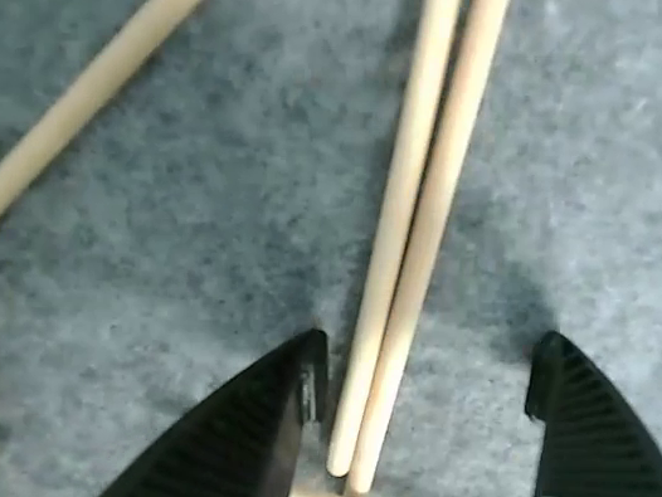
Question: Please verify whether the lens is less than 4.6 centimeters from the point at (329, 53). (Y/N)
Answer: N

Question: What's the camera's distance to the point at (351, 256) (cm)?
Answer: Roughly 11.1 centimeters.

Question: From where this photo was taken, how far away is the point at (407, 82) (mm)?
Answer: Somewhere near 100 millimeters.

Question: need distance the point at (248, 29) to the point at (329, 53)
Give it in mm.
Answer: 14 millimeters

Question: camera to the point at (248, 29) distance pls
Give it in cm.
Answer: It's roughly 9.9 centimeters from the lens.

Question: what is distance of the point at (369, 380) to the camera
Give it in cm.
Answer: Roughly 11.9 centimeters from the viewpoint.

